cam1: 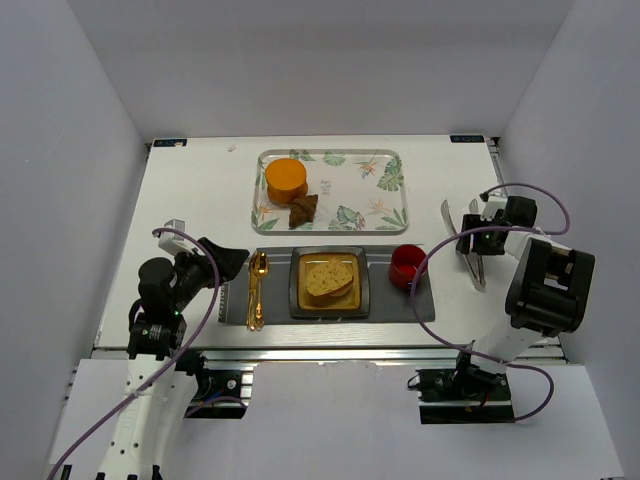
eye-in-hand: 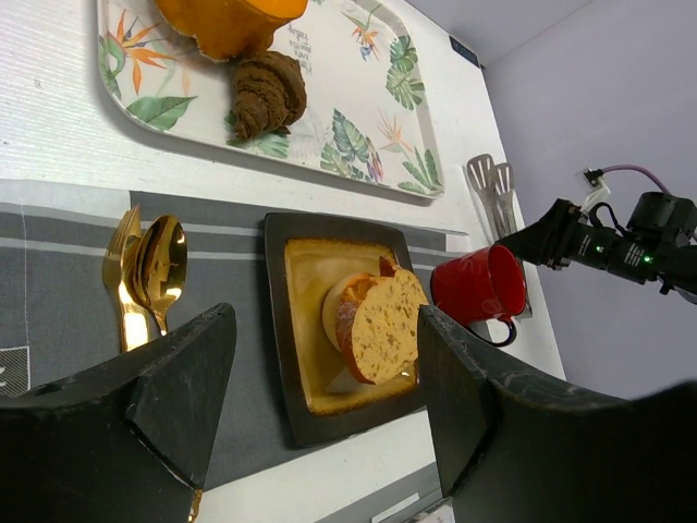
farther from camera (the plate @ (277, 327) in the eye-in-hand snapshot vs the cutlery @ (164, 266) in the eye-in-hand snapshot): plate
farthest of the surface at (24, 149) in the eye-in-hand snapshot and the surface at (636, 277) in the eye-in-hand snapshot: surface at (636, 277) in the eye-in-hand snapshot
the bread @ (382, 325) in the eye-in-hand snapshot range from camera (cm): 36.2
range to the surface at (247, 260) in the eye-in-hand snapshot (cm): 36.4
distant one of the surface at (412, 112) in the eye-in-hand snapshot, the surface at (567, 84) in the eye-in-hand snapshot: surface at (567, 84) in the eye-in-hand snapshot
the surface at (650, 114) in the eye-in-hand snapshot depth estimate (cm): 72.7
